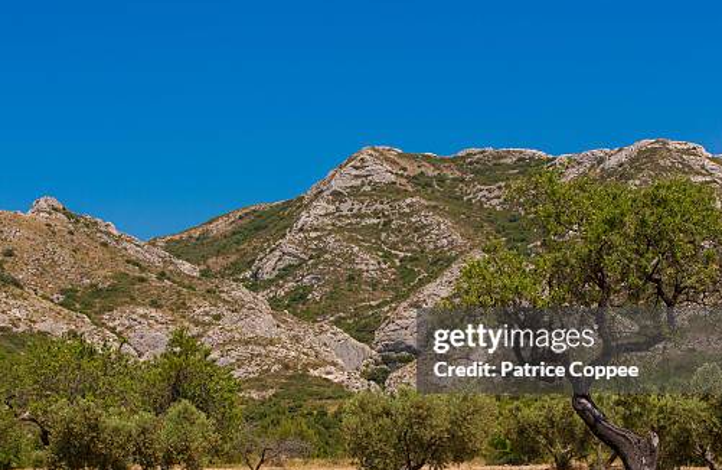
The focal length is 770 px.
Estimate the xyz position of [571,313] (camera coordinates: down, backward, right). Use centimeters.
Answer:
(256, -2518, 684)

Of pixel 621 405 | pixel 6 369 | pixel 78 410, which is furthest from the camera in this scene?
pixel 6 369

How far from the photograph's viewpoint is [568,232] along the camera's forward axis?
2610 centimetres

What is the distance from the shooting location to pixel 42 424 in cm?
5061

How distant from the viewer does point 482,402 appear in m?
37.4

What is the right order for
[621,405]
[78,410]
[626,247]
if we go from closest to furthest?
[626,247] → [78,410] → [621,405]

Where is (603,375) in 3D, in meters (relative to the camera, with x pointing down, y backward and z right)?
(4.56, -25.10, 7.85)

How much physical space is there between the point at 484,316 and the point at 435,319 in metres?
4.39

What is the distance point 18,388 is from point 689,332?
52924 millimetres

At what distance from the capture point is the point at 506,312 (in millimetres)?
24913

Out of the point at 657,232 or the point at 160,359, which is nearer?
the point at 657,232

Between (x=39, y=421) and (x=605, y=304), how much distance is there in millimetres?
42643

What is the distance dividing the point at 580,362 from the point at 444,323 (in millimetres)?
6016

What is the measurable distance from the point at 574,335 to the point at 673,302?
3.26m

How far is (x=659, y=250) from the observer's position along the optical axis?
964 inches

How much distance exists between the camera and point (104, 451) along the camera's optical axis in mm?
34499

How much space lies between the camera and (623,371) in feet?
98.5

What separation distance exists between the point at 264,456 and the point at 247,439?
3.88 m

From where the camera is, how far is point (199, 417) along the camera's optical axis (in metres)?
40.8

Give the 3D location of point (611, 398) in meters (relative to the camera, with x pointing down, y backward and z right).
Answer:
(10.85, -51.24, 16.60)

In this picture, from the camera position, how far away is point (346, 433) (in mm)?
35671

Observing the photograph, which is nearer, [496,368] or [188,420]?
[496,368]

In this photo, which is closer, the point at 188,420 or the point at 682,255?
the point at 682,255
